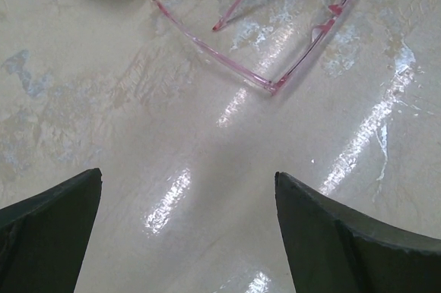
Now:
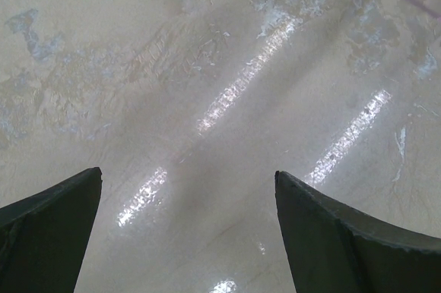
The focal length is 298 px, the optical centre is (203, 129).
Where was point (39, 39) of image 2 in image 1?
[31, 77]
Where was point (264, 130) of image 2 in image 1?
[244, 141]
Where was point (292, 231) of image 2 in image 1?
on the gripper
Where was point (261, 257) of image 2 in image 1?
[252, 264]
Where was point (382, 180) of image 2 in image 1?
[366, 180]
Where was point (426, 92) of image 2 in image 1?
[406, 87]
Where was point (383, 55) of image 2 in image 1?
[357, 54]
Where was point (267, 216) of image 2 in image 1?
[254, 224]
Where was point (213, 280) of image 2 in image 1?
[208, 288]
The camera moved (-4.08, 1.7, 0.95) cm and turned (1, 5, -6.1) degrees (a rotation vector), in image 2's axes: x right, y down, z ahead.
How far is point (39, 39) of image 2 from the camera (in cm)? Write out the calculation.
In image 1: (31, 77)
Lens distortion: small
Corrected for the turn = (31, 77) rotated by (-1, -5, 6.1) degrees = (2, 59)
Disparity in x = 2 - 39 = -37 px
Pixels from centre = 2 - 203 = -201 px
Depth = (focal length * move right - pixels from centre * move ahead) / disparity = (298 * (-4.08) - (-201) * 0.95) / (-37) = (-1215.84 - (-190.95)) / (-37) = -1024.89 / (-37) = 27.7 cm
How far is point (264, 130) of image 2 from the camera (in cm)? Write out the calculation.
In image 1: (244, 141)
Lens distortion: small
Corrected for the turn = (244, 141) rotated by (-1, -5, 6.1) degrees = (216, 149)
Disparity in x = 216 - 264 = -48 px
Pixels from centre = 216 - 203 = 13 px
Depth = (focal length * move right - pixels from centre * move ahead) / disparity = (298 * (-4.08) - 13 * 0.95) / (-48) = (-1215.84 - 12.35) / (-48) = -1228.19 / (-48) = 25.6 cm
